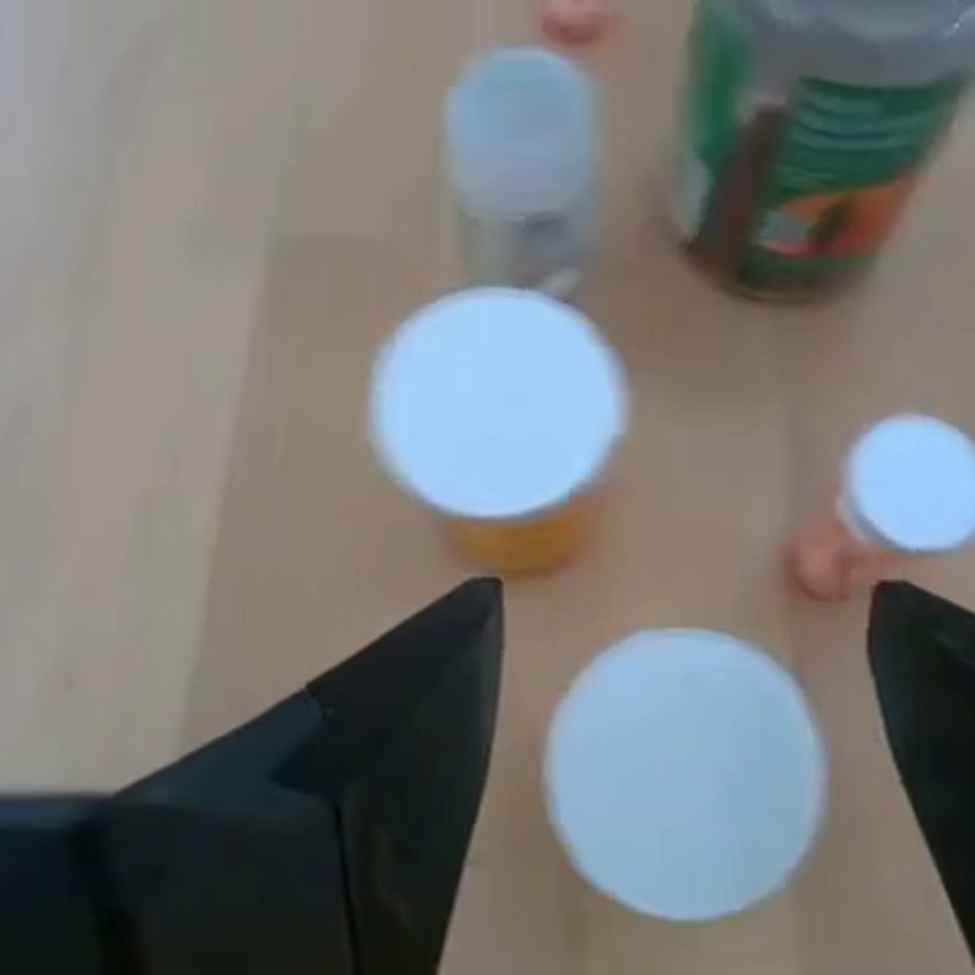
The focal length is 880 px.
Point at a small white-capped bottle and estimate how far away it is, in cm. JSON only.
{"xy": [911, 513], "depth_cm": 15.9}
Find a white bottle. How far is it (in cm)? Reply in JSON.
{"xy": [524, 98], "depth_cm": 18.4}
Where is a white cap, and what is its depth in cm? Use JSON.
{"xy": [686, 773], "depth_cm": 13.8}
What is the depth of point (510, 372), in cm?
15.6
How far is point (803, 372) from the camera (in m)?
0.234
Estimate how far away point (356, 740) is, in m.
0.068
